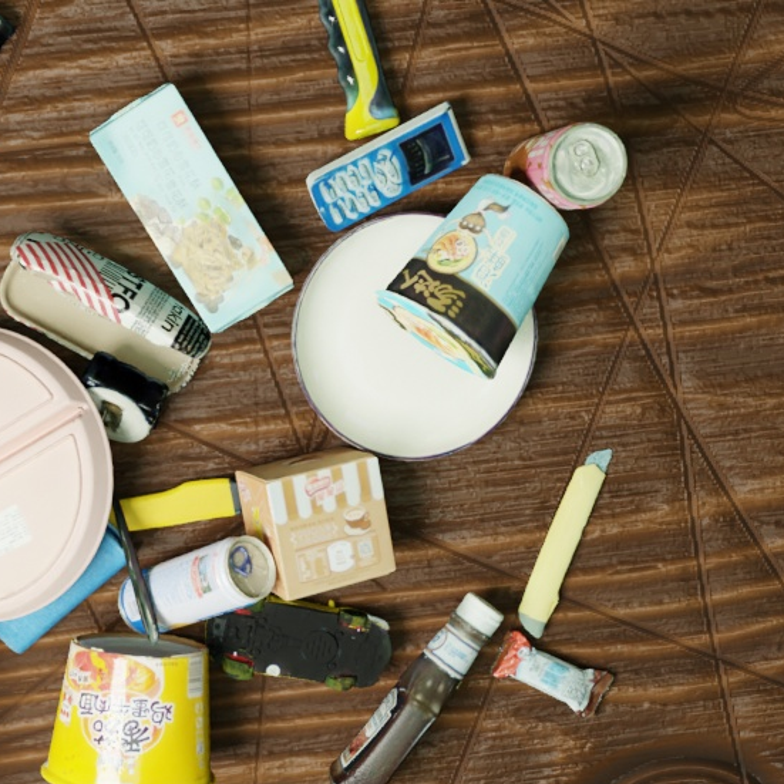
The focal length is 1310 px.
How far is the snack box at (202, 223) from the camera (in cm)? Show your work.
Edge pixels: (125, 105), (254, 313)
Real span ≈ 18.5 cm
Span in pixels = √((254 − 125)² + (313 − 105)²) = 245 px
Distance = focal length × real span / span in pixels = 1310 × 18.5 / 245 = 98.9 cm
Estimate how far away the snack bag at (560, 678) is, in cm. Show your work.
Edge pixels: (501, 651), (603, 697)
Real span ≈ 9.5 cm
Span in pixels = √((603 − 501)² + (697 − 651)²) = 112 px
Distance = focal length × real span / span in pixels = 1310 × 9.5 / 112 = 111.1 cm
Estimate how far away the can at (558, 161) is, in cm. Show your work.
Edge pixels: (504, 166), (628, 166)
Real span ≈ 9.0 cm
Span in pixels = 628 − 504 = 124 px
Distance = focal length × real span / span in pixels = 1310 × 9.0 / 124 = 95.1 cm
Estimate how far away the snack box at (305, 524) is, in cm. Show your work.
Edge pixels: (245, 531), (385, 501)
Real span ≈ 11.2 cm
Span in pixels = √((385 − 245)² + (531 − 501)²) = 143 px
Distance = focal length × real span / span in pixels = 1310 × 11.2 / 143 = 102.6 cm
